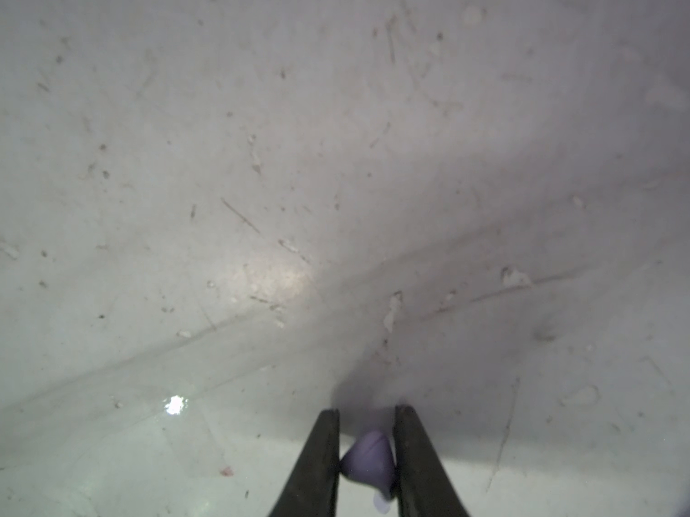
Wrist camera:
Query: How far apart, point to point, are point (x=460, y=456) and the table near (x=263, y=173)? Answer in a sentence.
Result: Between point (x=460, y=456) and the table near (x=263, y=173), the distance is 100 mm.
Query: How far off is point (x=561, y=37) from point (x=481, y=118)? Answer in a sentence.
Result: The distance from point (x=481, y=118) to point (x=561, y=37) is 20 mm.
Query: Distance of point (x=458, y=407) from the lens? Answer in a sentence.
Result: In camera coordinates, point (x=458, y=407) has a depth of 92 mm.
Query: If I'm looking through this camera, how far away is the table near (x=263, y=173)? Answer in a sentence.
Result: The z-distance from the camera to the table near (x=263, y=173) is 78 mm.
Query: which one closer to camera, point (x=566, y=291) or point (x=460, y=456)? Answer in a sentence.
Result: In the comparison between point (x=566, y=291) and point (x=460, y=456), the closer to the camera is point (x=566, y=291).
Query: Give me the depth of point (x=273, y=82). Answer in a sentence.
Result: Along the camera's viewing axis, point (x=273, y=82) is 70 mm out.
